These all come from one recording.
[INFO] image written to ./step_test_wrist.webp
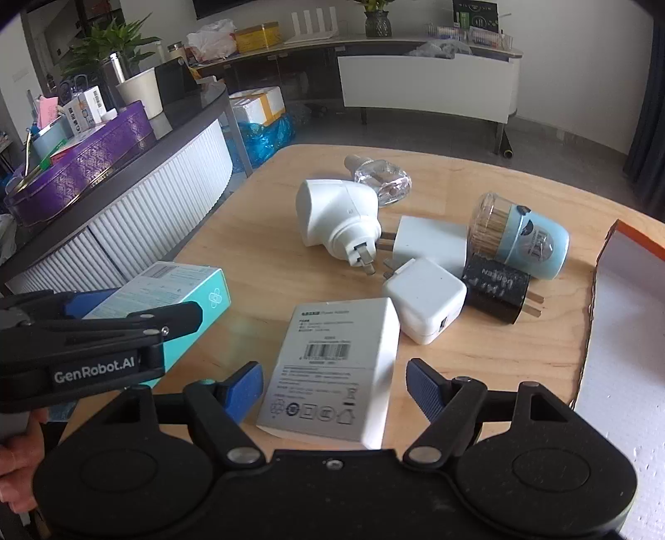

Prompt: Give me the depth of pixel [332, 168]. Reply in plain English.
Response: 325 millimetres from the camera.

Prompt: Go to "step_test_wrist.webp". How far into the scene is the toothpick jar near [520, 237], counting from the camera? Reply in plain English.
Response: The camera is 175 millimetres from the toothpick jar near [520, 237].

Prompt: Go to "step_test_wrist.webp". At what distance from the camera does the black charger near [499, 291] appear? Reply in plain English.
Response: Depth: 171 millimetres.

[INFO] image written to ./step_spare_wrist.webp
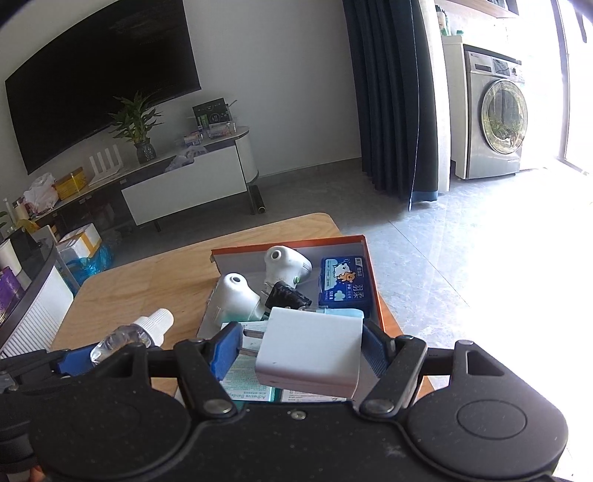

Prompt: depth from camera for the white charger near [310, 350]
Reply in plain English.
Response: Somewhere near 109 millimetres.

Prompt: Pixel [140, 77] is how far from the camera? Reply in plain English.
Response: I'd estimate 1053 millimetres.

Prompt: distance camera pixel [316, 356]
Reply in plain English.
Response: 107 millimetres, roughly.

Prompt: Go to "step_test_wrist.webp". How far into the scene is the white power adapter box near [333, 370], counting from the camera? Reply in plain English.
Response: I'd say 128 millimetres.

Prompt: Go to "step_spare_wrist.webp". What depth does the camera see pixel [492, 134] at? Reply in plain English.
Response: It's about 1208 millimetres away.

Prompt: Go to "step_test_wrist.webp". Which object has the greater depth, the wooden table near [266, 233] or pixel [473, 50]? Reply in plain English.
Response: It would be pixel [473, 50].

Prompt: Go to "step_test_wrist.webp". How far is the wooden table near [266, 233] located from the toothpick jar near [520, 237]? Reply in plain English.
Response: It comes to 205 millimetres.

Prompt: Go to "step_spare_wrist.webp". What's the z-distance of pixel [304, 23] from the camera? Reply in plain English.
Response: That's 1122 millimetres.

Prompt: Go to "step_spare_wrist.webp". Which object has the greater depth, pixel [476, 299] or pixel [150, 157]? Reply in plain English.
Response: Probably pixel [150, 157].

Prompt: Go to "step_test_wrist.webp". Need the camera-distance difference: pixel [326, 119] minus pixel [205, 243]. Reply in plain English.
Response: Roughly 1078 millimetres farther from the camera.

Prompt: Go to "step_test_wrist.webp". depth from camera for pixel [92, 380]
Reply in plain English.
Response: About 75 millimetres from the camera.

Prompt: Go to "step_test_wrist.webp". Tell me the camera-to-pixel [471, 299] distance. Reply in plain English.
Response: 182 millimetres or so.

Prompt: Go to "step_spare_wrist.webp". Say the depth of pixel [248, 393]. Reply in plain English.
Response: About 223 millimetres.

